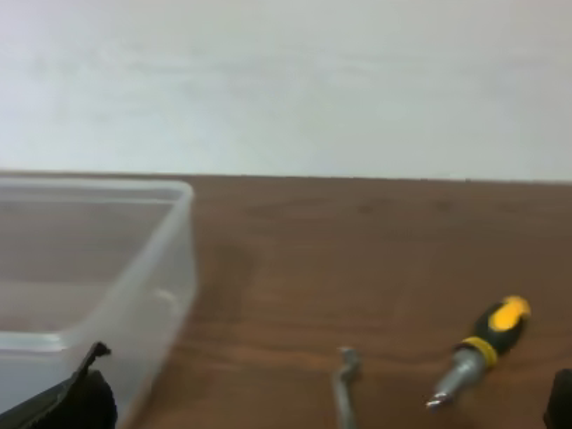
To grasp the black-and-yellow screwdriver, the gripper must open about 2.6 centimeters.
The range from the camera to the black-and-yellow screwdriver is 33.0 centimeters.
